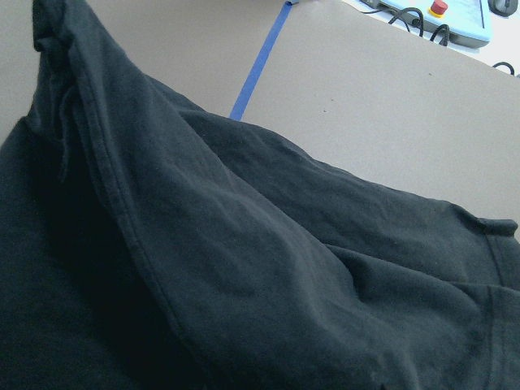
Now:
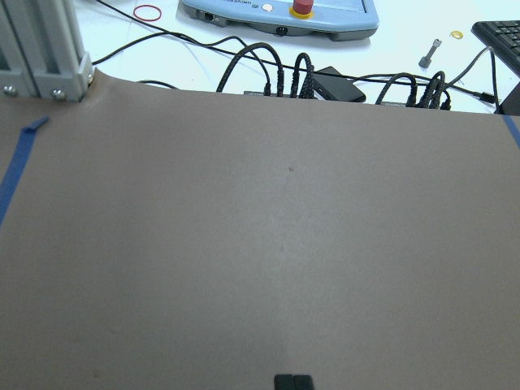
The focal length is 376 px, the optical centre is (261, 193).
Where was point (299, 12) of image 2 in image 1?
[434, 12]
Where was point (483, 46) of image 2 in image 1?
out of view
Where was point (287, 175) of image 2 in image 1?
[427, 76]
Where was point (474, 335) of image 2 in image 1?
out of view
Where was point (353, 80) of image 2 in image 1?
hidden
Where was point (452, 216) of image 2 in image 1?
out of view
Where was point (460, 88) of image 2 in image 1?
out of view
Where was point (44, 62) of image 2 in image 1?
out of view
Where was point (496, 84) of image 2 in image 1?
out of view
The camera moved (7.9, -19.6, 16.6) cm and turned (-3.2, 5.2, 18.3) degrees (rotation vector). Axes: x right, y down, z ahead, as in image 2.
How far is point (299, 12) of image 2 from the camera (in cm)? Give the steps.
Match in image 1: (434, 12)
Lens distortion: small
Corrected for the turn = (434, 12) rotated by (3.2, -5.2, -18.3) degrees = (332, -49)
Disparity in y = -49 - 12 = -61 px
Pixels from centre = -49 - 193 = -242 px
Depth = (focal length * move down - pixels from centre * move ahead) / disparity = (376 * (-19.6) - (-242) * 16.6) / (-61) = (-7369.6 - (-4017.2)) / (-61) = -3352.4 / (-61) = 55.0 cm
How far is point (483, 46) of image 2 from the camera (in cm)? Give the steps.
Match in image 1: out of view, so can't triangulate
Depth by eye: about 63.5 cm
